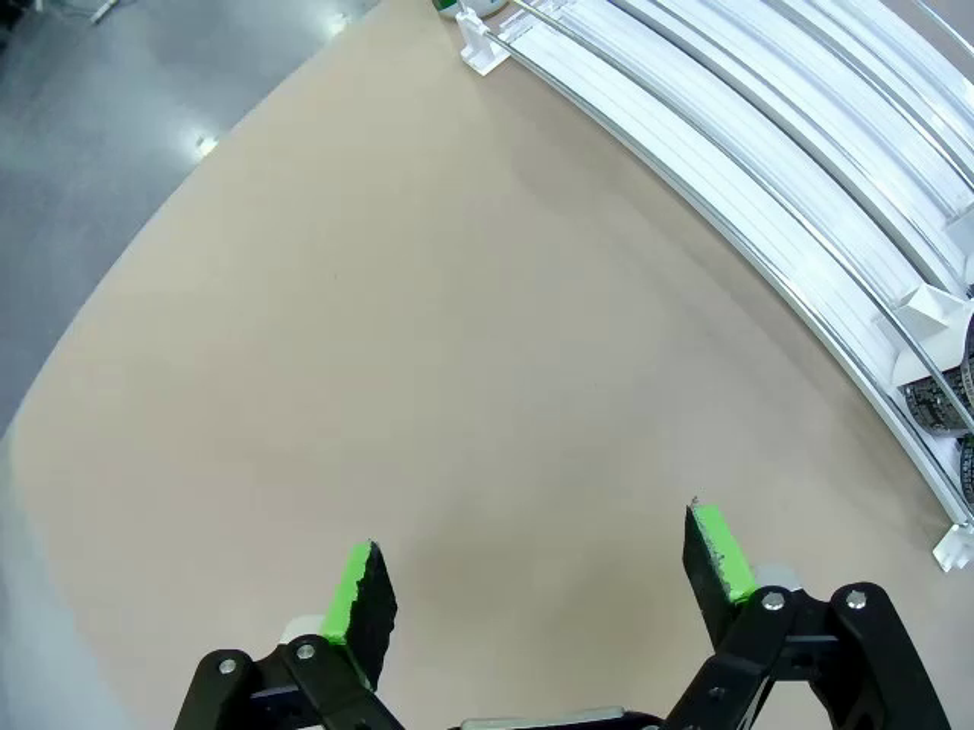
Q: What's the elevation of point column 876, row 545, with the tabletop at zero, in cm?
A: Its height is 0.0 centimetres.
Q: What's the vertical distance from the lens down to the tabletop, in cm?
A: The camera is at 24.8 centimetres.
